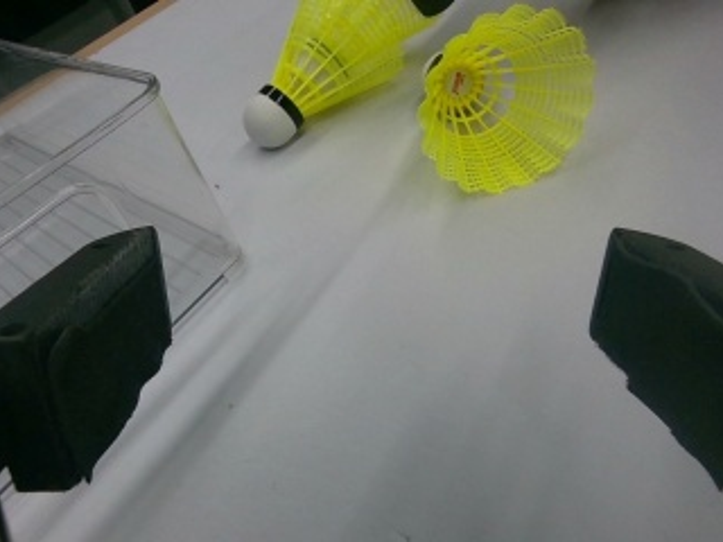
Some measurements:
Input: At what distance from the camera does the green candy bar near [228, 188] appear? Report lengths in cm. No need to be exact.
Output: Green candy bar not visible
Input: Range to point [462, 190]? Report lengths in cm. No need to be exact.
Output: 20 cm
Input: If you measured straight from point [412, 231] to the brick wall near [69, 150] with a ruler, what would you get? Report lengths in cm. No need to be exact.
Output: No brick wall visible
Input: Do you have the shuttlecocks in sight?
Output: Yep
